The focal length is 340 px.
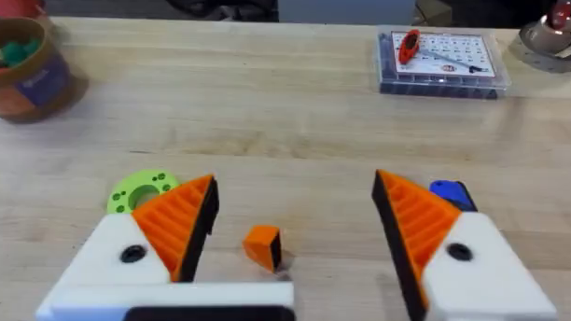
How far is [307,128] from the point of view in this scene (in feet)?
1.66

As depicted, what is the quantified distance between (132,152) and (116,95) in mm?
126

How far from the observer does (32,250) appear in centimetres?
40.9

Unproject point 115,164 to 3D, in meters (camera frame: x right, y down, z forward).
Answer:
(-0.236, 0.006, 0.475)

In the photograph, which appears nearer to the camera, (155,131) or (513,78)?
(155,131)

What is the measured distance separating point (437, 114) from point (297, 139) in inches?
8.68

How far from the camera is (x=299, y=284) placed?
0.38 meters

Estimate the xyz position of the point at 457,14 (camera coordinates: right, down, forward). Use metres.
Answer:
(1.092, -0.929, 2.124)

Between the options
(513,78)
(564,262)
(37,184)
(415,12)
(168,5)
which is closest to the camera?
(564,262)

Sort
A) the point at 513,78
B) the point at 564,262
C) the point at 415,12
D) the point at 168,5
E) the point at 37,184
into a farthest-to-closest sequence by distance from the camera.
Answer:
1. the point at 168,5
2. the point at 415,12
3. the point at 513,78
4. the point at 37,184
5. the point at 564,262

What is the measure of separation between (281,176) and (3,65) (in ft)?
1.41

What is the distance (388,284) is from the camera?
1.252ft

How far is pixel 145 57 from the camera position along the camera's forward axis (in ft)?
1.97

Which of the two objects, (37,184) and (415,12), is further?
(415,12)

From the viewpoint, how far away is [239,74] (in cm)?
57.3

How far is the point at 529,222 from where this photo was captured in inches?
16.48

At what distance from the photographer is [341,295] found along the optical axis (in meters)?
0.38

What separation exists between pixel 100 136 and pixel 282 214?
0.30m

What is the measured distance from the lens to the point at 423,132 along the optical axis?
499mm

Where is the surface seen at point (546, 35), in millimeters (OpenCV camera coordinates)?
(427, -204, 546)

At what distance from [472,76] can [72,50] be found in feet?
2.23

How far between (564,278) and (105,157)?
23.28 inches

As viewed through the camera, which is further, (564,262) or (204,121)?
(204,121)
